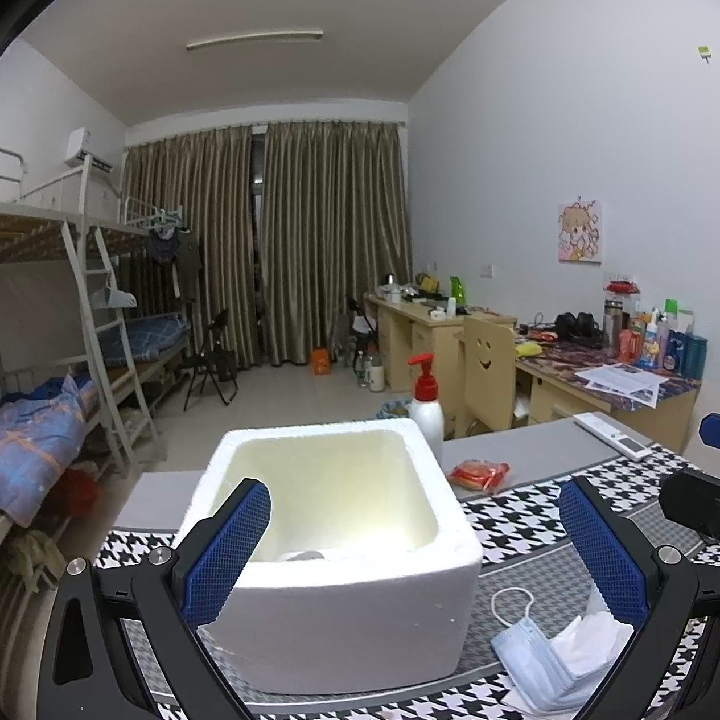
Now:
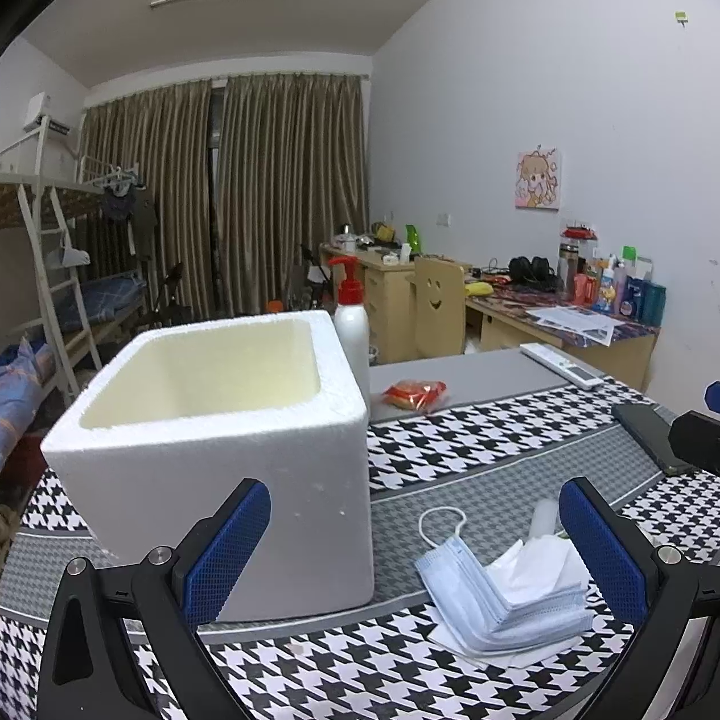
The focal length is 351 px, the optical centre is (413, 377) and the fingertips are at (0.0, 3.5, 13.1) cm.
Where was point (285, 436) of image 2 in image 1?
[421, 578]
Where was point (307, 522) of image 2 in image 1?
[421, 628]
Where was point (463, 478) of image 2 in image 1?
[528, 559]
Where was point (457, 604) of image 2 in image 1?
[529, 674]
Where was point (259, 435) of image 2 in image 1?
[398, 579]
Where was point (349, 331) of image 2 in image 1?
[428, 427]
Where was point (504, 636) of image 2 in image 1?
[568, 699]
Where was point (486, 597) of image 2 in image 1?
[554, 669]
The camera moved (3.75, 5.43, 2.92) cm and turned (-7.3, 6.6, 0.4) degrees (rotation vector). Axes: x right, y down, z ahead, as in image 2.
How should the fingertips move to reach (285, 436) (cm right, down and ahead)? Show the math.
Match in image 1: (421, 578)
Lens distortion: too large to triangulate
Depth ≈ 13.2 cm
Right of the camera ≈ -5.1 cm
Down from the camera ≈ 2.3 cm
From the fingertips = (right, down, depth) − fingertips = (-5.1, 2.3, 13.2) − (0.0, 3.5, 13.1) = (-5.1, -1.2, 0.1) cm
Between the fingers? no
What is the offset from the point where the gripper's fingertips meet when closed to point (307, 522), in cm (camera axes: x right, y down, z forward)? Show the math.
Match in image 1: (421, 628)
Lens distortion: too large to triangulate
Depth ≈ 15.5 cm
Right of the camera ≈ -5.2 cm
Down from the camera ≈ 7.0 cm
From the fingertips = (right, down, depth) − fingertips = (-5.2, 7.0, 15.5) − (0.0, 3.5, 13.1) = (-5.2, 3.5, 2.4) cm
Between the fingers? no
